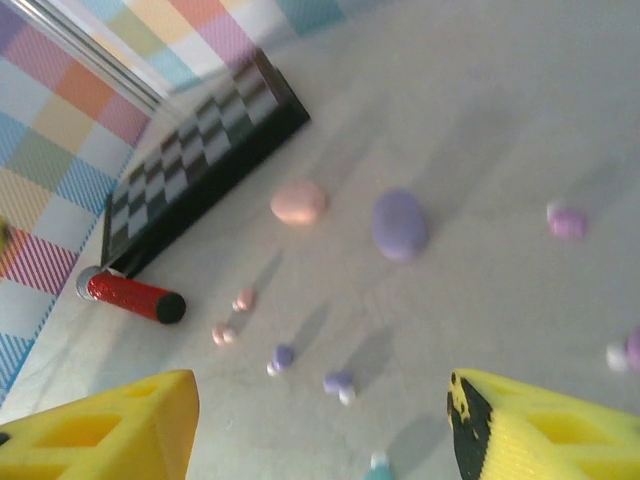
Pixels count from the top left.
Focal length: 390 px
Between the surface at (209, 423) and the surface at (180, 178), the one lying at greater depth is the surface at (180, 178).
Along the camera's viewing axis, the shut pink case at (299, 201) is 0.395 meters out.
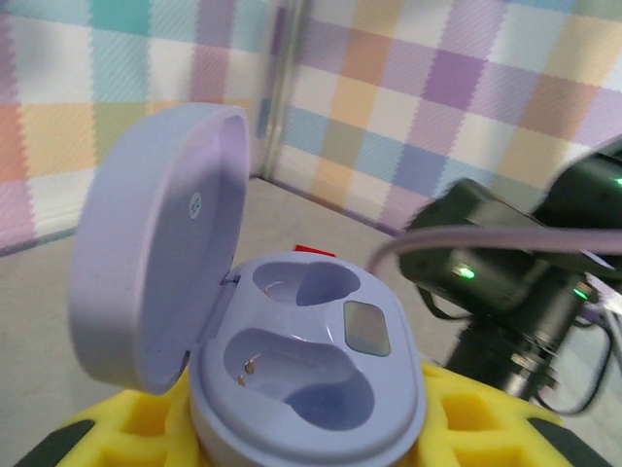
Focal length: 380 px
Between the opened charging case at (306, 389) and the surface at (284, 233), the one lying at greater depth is the surface at (284, 233).
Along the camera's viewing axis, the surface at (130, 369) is 0.052 meters out.
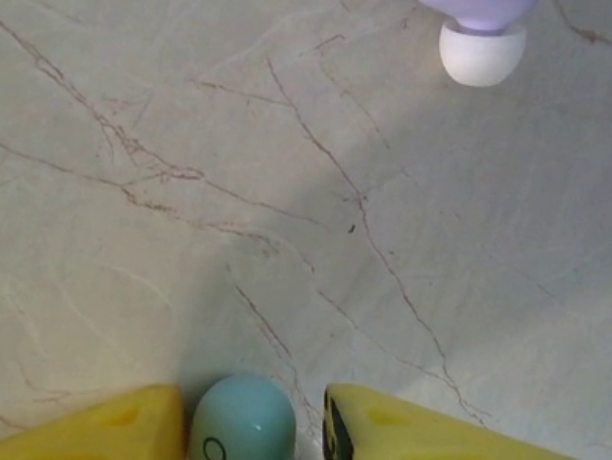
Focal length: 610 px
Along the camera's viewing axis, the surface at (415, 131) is 0.102 meters out.
